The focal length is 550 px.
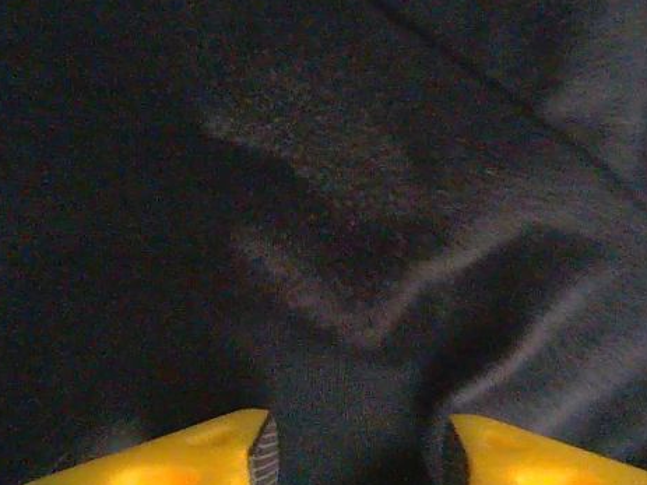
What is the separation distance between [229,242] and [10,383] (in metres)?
0.041

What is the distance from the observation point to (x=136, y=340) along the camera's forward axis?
3.52 inches

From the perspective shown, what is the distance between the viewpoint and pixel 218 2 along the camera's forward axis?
74 millimetres

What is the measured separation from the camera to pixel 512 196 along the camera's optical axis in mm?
89

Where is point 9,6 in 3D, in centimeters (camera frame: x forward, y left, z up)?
(7.0, 3.9, 3.0)

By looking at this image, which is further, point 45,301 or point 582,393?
point 582,393

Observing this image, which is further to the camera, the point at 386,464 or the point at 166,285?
the point at 386,464

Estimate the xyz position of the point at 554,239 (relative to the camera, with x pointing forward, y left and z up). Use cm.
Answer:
(9.3, -4.0, 0.0)

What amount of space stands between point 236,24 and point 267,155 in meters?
0.018

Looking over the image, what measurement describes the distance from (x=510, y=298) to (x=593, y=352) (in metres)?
0.023

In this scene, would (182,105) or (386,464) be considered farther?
(386,464)

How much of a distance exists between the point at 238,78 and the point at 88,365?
5.1 cm

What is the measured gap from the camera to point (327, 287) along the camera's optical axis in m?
0.090

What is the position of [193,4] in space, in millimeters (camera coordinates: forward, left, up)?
(74, 17, 32)

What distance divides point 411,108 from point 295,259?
0.030 m

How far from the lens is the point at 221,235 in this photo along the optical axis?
86mm

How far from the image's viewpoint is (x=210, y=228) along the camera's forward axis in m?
0.086

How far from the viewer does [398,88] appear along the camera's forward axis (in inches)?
3.22

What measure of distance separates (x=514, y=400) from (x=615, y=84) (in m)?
0.060

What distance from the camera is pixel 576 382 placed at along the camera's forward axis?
4.14 inches

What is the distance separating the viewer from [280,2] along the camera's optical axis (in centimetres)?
7.4
